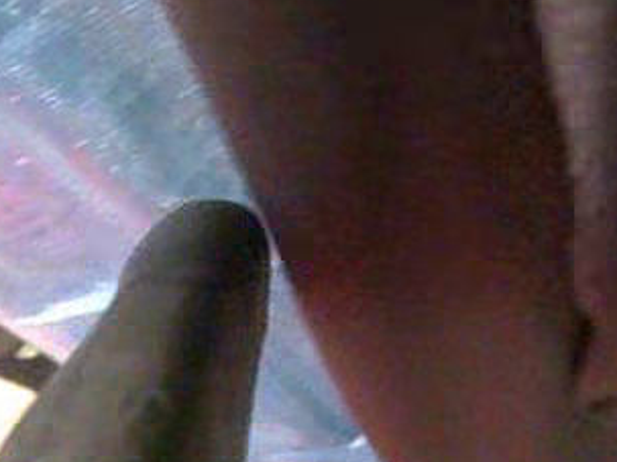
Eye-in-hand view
The spot at (400, 237) has a depth from the camera of 3.1 inches.
The spot at (269, 169) has a depth from the camera of 3.2 inches.
The spot at (227, 17) has a depth from the camera of 2.6 inches.
